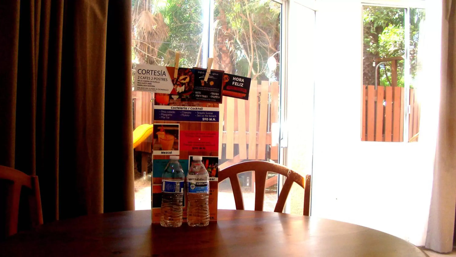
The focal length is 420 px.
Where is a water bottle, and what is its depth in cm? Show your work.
Location: (172, 193)
Endpoints: (170, 226), (174, 155)
Size in pixels = √((174 - 170)² + (226 - 155)²) = 71 px
True size ≈ 19.8 cm
Distance = focal length · true size / size in pixels = 420 · 19.8 / 71 = 117.1 cm
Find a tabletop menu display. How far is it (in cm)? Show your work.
Location: (187, 132)
Endpoints: (184, 222), (192, 70)
Size in pixels = √((192 - 184)² + (222 - 70)²) = 152 px
True size ≈ 43.7 cm
Distance = focal length · true size / size in pixels = 420 · 43.7 / 152 = 120.8 cm
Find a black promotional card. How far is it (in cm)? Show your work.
Location: (207, 86)
Endpoints: (204, 101), (211, 70)
Size in pixels = √((211 - 204)² + (101 - 70)²) = 32 px
True size ≈ 9.2 cm
Distance = focal length · true size / size in pixels = 420 · 9.2 / 32 = 120.7 cm
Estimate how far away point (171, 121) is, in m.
1.194
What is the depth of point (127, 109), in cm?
176.5
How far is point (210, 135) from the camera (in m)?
1.219
